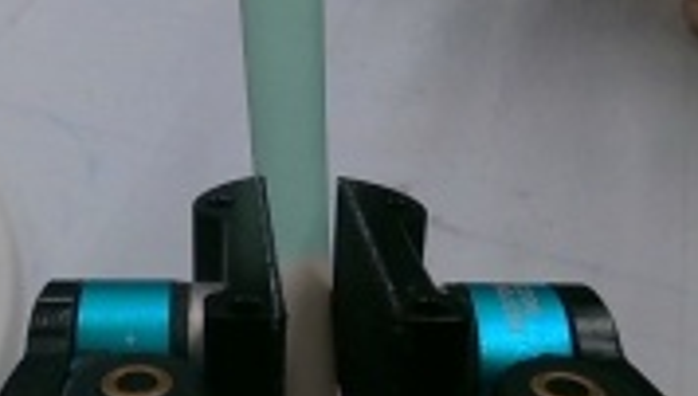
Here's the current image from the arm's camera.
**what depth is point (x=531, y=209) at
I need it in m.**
0.280 m

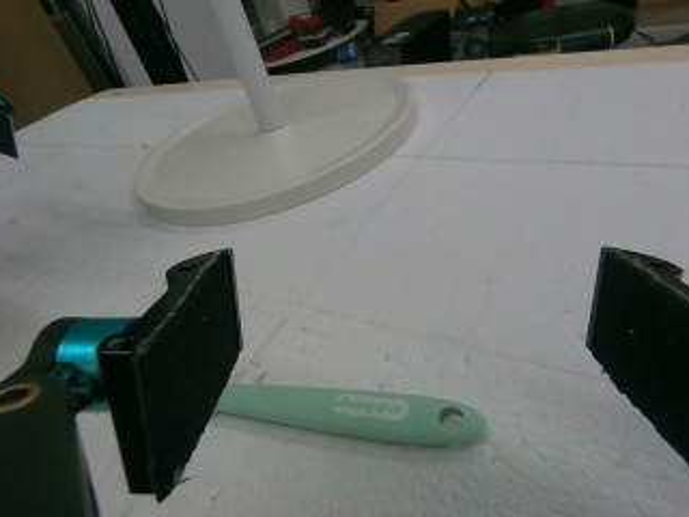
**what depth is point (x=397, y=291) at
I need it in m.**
0.188 m

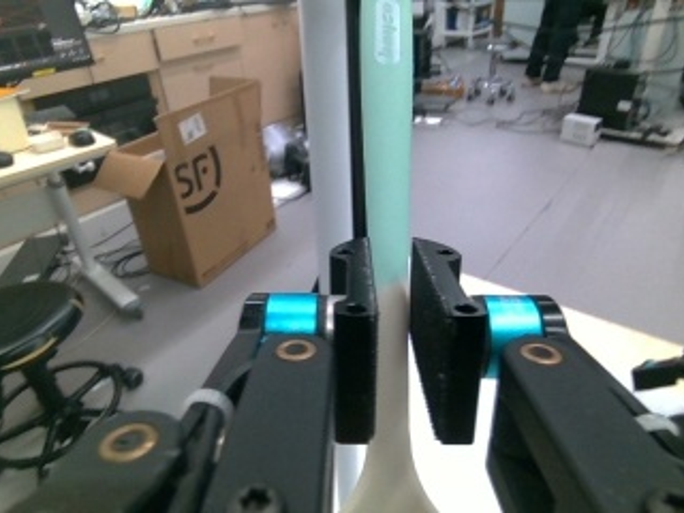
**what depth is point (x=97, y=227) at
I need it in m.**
2.362 m

